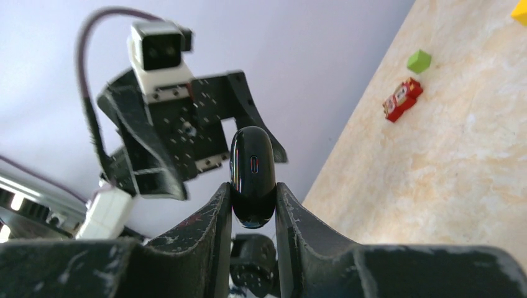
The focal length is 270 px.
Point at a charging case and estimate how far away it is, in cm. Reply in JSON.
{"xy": [252, 171], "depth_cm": 12.9}
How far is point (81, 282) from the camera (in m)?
0.030
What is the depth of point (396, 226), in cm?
35.1
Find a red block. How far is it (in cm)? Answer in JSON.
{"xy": [403, 99], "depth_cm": 44.2}
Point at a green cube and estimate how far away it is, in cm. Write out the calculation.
Location: (419, 60)
Edges: (410, 56), (428, 67)
Span in the image = √((428 - 410)² + (67 - 56)²) = 21 px
Real span ≈ 3.4 cm
Distance = focal length × real span / span in the image = 270 × 3.4 / 21 = 43.7 cm
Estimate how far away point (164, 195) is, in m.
0.222
